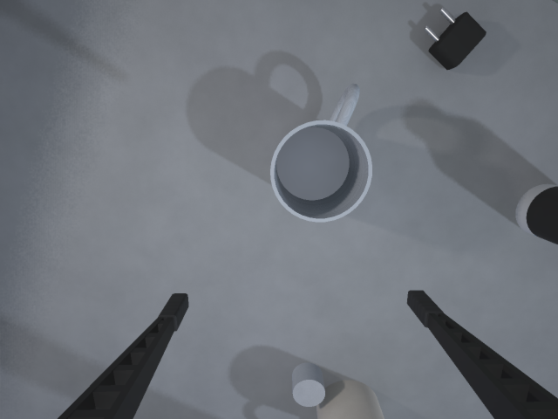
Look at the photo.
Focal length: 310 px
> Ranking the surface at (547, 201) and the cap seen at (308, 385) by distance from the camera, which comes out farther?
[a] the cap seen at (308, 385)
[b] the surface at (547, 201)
[a]
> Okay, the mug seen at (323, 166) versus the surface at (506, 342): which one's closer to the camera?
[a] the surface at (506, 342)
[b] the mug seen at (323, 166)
[b]
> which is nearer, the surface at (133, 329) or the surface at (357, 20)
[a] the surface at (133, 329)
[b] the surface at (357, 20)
[b]
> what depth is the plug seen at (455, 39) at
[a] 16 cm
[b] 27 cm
[b]
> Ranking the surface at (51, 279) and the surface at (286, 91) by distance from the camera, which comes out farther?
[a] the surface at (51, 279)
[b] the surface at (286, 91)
[a]
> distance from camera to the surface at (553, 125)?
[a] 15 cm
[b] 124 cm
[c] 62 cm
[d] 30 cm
[d]
